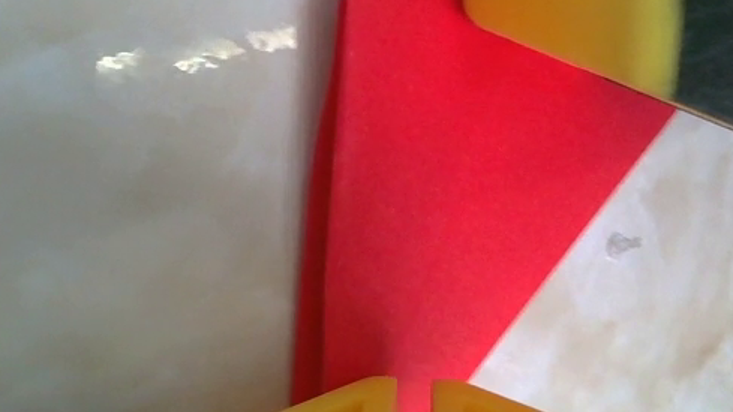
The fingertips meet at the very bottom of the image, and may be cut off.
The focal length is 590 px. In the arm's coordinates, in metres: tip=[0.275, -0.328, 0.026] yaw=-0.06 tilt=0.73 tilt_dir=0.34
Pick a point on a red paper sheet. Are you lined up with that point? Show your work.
Red paper sheet: at (472, 150)
Where the gripper would land if it went straight down: (382, 384)
Gap right in the picture ≈ 0.019 m
Gap up in the picture ≈ 0.039 m
Picture right, in the arm's axes = (cos(yaw), sin(yaw)) = (cos(-0.06), sin(-0.06)) = (0.998, -0.060)
Picture up, in the arm's axes = (-sin(yaw), cos(yaw)) = (0.060, 0.998)
Move = gap right * picture right + gap up * picture up = 0.019 * (0.998, -0.060) + 0.039 * (0.060, 0.998) = (0.021, 0.038) m
Goal = tip + move = (0.275, -0.328) + (0.021, 0.038) = (0.296, -0.290) m
Length of the move = sqrt(0.021^2 + 0.038^2) = 0.043 m
Lined up (within 0.02 m)? 0.043 >= 0.02, so no
